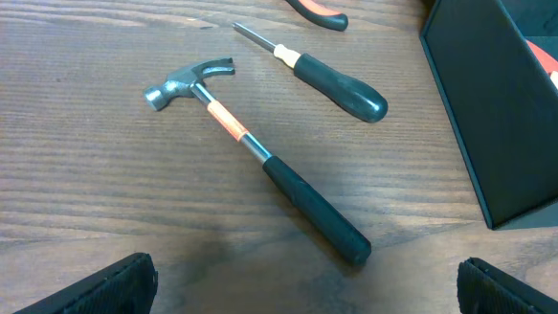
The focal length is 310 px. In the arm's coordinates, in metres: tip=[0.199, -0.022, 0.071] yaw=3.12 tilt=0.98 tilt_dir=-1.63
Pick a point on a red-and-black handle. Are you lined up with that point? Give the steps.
Red-and-black handle: at (328, 18)
Where the gripper would land if it went straight down: (295, 302)
Error right in the image ~ 0.021 m
Error up in the image ~ 0.222 m
Image right, in the arm's axes = (cos(yaw), sin(yaw)) = (cos(3.12), sin(3.12)) = (-1.000, 0.022)
Image up, in the arm's axes = (-sin(yaw), cos(yaw)) = (-0.022, -1.000)
Move = error right * image right + error up * image up = 0.021 * (-1.000, 0.022) + 0.222 * (-0.022, -1.000) = (-0.026, -0.222) m
Goal = tip + move = (0.199, -0.022) + (-0.026, -0.222) = (0.173, -0.244) m
Length of the move = sqrt((-0.026)**2 + (-0.222)**2) = 0.224 m
Lined up (within 0.02 m)? 0.224 >= 0.02, so no
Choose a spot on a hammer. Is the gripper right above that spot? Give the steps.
Hammer: at (184, 85)
Where the gripper would land if it went straight down: (295, 302)
Error right in the image ~ -0.083 m
Error up in the image ~ 0.136 m
Image right, in the arm's axes = (cos(yaw), sin(yaw)) = (cos(3.12), sin(3.12)) = (-1.000, 0.022)
Image up, in the arm's axes = (-sin(yaw), cos(yaw)) = (-0.022, -1.000)
Move = error right * image right + error up * image up = -0.083 * (-1.000, 0.022) + 0.136 * (-0.022, -1.000) = (0.080, -0.138) m
Goal = tip + move = (0.199, -0.022) + (0.080, -0.138) = (0.279, -0.160) m
Length of the move = sqrt(0.080**2 + (-0.138)**2) = 0.160 m
Lined up (within 0.02 m)? 0.160 >= 0.02, so no
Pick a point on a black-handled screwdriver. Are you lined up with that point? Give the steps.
Black-handled screwdriver: at (351, 94)
Where the gripper would land if it went straight down: (295, 302)
Error right in the image ~ 0.034 m
Error up in the image ~ 0.134 m
Image right, in the arm's axes = (cos(yaw), sin(yaw)) = (cos(3.12), sin(3.12)) = (-1.000, 0.022)
Image up, in the arm's axes = (-sin(yaw), cos(yaw)) = (-0.022, -1.000)
Move = error right * image right + error up * image up = 0.034 * (-1.000, 0.022) + 0.134 * (-0.022, -1.000) = (-0.037, -0.133) m
Goal = tip + move = (0.199, -0.022) + (-0.037, -0.133) = (0.162, -0.155) m
Length of the move = sqrt((-0.037)**2 + (-0.133)**2) = 0.138 m
Lined up (within 0.02 m)? 0.138 >= 0.02, so no
